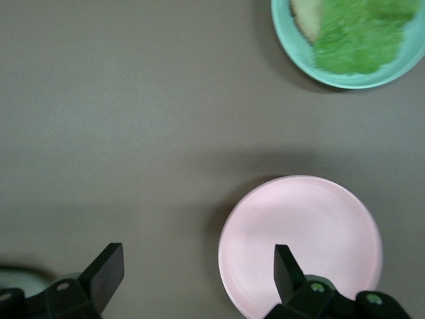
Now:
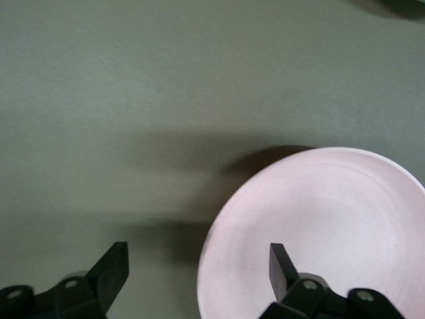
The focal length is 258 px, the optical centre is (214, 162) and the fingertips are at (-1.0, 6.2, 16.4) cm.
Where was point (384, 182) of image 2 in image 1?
[336, 196]
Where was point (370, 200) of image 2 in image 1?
[329, 208]
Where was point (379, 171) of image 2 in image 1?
[331, 190]
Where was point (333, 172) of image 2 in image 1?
[302, 190]
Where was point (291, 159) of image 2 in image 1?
[273, 181]
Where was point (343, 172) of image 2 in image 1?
[308, 190]
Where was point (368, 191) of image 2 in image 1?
[327, 202]
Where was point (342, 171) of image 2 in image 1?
[308, 189]
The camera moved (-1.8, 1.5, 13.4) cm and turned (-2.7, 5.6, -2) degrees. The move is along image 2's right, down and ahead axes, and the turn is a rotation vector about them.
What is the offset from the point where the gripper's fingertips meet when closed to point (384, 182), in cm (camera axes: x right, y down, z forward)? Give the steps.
In image 1: (336, 196)
Lens distortion: small
With the camera's turn undone = (336, 196) rotated by (2.7, -5.6, 2) degrees = (305, 186)
Parallax in x = 305 − 384 = -79 px
Pixels from centre = 305 − 214 = 91 px
Depth = (focal length × move right − pixels from centre × move ahead) / parallax = (258 × (-1.8) − 91 × 13.4) / (-79) = (-464.4 − 1219.4) / (-79) = -1683.8 / (-79) = 21.3 cm
Right of the camera ≈ 14.2 cm
Down from the camera ≈ 1.7 cm
Offset = (right, down, depth) − fingertips = (14.2, 1.7, 21.3) − (-1.0, 6.2, 16.4) = (15.2, -4.5, 4.9) cm
If I closed now, would that point be between the fingertips? no
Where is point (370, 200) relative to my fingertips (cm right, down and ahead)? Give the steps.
In image 1: (329, 208)
Lens distortion: small
With the camera's turn undone = (329, 208) rotated by (2.7, -5.6, 2) degrees = (298, 197)
Parallax in x = 298 − 370 = -72 px
Pixels from centre = 298 − 214 = 84 px
Depth = (focal length × move right − pixels from centre × move ahead) / parallax = (258 × (-1.8) − 84 × 13.4) / (-72) = (-464.4 − 1125.6) / (-72) = -1590 / (-72) = 22.1 cm
Right of the camera = (x − centre x) × depth / focal length = (370 − 214) × 22.1 / 258 = 13.4 cm
Down from the camera = (y − centre y) × depth / focal length = (200 − 162) × 22.1 / 258 = 3.3 cm
Offset = (right, down, depth) − fingertips = (13.4, 3.3, 22.1) − (-1.0, 6.2, 16.4) = (14.4, -2.9, 5.7) cm
If I closed now, would that point be between the fingertips? no
